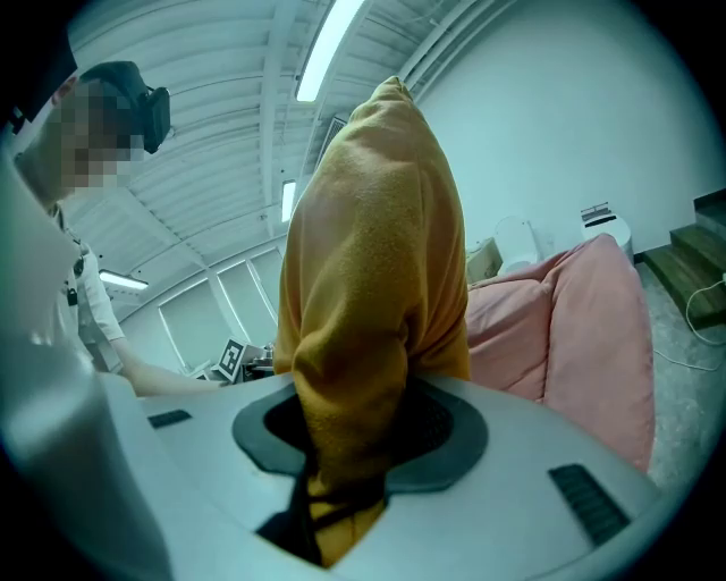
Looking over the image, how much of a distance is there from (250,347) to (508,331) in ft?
1.41

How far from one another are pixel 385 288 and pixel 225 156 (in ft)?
8.29

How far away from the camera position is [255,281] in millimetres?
3723

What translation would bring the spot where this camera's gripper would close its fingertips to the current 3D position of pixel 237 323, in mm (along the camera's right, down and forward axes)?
(-2856, 917, 3299)

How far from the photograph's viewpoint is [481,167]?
4.462 ft

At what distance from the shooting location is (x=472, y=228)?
1.77 metres

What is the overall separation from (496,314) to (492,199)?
6.223 ft

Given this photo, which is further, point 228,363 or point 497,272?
point 497,272

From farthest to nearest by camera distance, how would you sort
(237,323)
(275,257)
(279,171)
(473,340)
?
(275,257)
(237,323)
(279,171)
(473,340)

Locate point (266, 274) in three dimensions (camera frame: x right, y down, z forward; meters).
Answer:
(-2.318, -0.199, 3.853)

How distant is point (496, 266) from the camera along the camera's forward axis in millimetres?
1505

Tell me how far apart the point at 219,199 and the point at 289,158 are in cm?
120.2

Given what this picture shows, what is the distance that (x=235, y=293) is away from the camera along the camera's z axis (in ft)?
11.57

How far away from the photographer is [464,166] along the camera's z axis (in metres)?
1.50

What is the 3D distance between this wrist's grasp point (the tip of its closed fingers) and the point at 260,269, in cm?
446.3

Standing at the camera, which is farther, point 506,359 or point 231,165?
point 231,165

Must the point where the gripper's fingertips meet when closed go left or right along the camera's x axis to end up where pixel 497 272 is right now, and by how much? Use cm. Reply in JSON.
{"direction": "right", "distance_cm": 141.6}

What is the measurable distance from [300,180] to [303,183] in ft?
1.17

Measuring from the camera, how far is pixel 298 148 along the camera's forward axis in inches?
75.24

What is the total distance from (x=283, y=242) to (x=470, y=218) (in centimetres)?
410.5

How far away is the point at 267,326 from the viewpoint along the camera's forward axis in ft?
12.14

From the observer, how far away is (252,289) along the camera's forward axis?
12.152 ft

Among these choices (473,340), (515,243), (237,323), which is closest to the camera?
(473,340)

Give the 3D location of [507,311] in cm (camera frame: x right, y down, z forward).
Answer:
(24.3, 4.9, 23.1)

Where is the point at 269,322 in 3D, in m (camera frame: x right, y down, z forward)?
(-2.185, 0.969, 3.733)

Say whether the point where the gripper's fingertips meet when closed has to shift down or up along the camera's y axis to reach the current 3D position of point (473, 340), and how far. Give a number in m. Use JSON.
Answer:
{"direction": "down", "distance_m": 0.056}

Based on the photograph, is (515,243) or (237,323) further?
(237,323)
